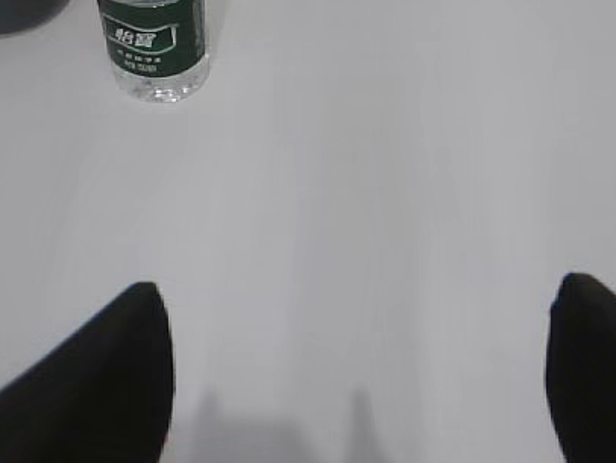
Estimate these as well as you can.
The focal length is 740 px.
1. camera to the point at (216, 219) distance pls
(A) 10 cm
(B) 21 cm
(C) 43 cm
C
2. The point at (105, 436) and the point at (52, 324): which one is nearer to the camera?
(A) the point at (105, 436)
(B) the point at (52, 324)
A
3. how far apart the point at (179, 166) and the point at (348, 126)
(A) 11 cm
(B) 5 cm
A
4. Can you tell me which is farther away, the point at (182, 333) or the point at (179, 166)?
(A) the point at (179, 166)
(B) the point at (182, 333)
A
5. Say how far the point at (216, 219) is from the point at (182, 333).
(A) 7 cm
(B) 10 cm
A
